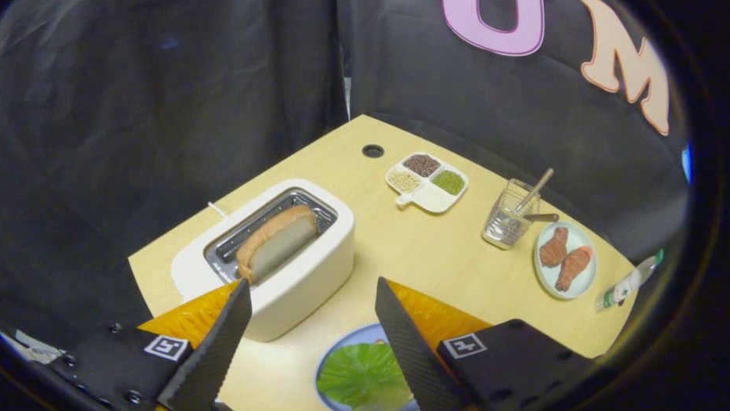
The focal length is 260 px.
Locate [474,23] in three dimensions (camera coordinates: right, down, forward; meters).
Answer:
(0.290, -0.472, 0.414)

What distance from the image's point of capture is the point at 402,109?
737 mm

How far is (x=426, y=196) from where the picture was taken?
1.676 feet

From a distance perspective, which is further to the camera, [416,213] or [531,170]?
[531,170]

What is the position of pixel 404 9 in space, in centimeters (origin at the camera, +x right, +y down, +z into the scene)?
(13.8, -58.1, 47.7)

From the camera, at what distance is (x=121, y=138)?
34.1 cm

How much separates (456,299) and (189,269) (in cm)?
38.5

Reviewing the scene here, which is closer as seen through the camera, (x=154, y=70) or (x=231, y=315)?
(x=231, y=315)

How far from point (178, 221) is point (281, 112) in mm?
457

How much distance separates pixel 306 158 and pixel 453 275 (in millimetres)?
444

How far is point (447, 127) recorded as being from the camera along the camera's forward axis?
2.274ft

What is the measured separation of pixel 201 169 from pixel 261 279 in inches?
19.44

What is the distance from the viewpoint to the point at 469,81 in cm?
55.4

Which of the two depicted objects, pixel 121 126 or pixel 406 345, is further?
pixel 121 126

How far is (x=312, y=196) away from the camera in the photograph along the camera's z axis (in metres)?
0.294

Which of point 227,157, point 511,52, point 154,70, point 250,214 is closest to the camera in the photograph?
point 250,214

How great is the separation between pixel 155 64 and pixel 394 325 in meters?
0.617

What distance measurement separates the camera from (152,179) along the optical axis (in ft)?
1.494

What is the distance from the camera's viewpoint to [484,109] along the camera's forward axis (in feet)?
1.920

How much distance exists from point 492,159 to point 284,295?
677 mm

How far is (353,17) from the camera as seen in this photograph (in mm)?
549

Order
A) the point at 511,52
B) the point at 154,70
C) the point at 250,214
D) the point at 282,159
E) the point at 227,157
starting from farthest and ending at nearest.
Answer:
1. the point at 282,159
2. the point at 227,157
3. the point at 511,52
4. the point at 154,70
5. the point at 250,214

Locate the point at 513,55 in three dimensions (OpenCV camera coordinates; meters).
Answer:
(0.372, -0.377, 0.418)
